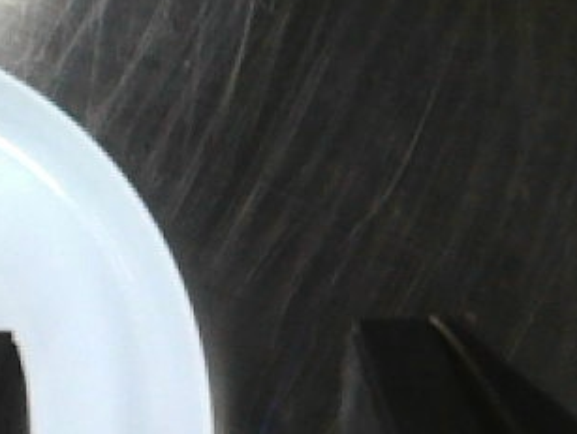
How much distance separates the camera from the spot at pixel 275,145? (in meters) about 0.234m
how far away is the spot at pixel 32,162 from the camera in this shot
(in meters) about 0.231m
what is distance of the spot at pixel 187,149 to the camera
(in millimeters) about 233mm
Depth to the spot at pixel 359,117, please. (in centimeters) about 23.7cm
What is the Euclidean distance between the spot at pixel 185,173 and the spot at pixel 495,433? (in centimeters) about 14.9cm
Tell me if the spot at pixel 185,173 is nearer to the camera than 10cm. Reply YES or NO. NO
